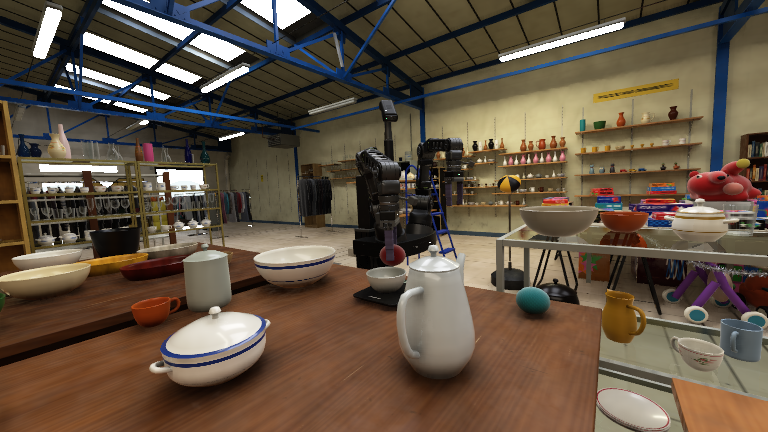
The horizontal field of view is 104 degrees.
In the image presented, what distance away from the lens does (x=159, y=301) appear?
0.878 meters

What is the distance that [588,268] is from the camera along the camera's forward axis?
3.440 meters

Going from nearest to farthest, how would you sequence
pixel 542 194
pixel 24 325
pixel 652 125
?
pixel 24 325, pixel 652 125, pixel 542 194

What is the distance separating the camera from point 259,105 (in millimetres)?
9194

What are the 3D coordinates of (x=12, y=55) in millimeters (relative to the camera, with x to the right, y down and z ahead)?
(-8739, -3775, 7044)

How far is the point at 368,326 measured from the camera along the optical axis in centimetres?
77.1

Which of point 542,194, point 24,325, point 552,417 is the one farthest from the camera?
point 542,194

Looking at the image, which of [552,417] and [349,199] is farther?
[349,199]

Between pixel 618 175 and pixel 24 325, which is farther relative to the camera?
pixel 618 175

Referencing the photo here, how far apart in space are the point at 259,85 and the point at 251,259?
778.1 centimetres

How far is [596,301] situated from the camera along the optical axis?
292.2 centimetres

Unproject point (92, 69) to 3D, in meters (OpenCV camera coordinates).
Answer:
(-7.312, -3.675, 7.512)

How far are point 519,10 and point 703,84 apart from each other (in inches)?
117.95

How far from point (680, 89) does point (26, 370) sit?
7.160m

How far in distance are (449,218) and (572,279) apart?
12.515ft

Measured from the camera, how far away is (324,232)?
862.8 cm

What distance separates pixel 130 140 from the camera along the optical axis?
10.804 metres

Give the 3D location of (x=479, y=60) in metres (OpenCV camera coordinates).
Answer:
(1.999, -3.255, 6.269)

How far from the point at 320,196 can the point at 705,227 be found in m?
7.786

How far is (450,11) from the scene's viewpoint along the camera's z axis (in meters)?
4.903

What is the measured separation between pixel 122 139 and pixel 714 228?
14.405 meters

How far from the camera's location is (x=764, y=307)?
7.593ft
